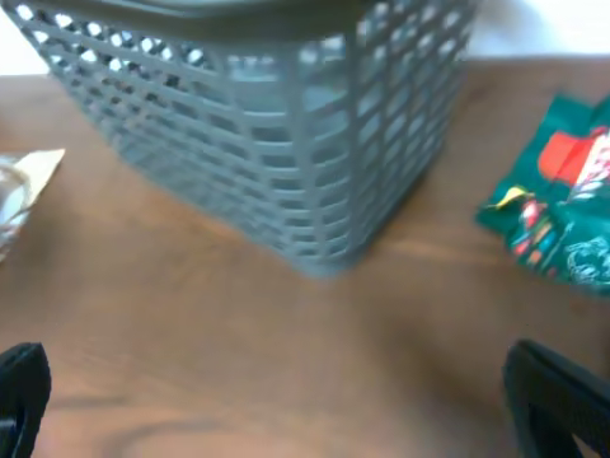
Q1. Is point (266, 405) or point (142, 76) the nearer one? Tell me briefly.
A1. It looks like point (142, 76) is nearer.

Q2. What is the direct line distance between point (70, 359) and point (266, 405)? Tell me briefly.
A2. Around 19.6 centimetres, point to point.

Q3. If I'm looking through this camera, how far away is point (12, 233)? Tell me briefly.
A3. About 49.5 centimetres.

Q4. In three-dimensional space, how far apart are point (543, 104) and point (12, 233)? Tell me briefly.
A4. Close to 66.4 centimetres.

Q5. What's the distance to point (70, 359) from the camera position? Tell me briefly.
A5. About 37.2 centimetres from the camera.

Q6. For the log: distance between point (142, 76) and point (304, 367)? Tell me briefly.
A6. 24.9 centimetres or so.

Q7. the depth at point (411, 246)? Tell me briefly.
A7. Point (411, 246) sits about 39.7 centimetres away.

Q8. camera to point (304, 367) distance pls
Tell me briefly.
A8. Close to 33.7 centimetres.

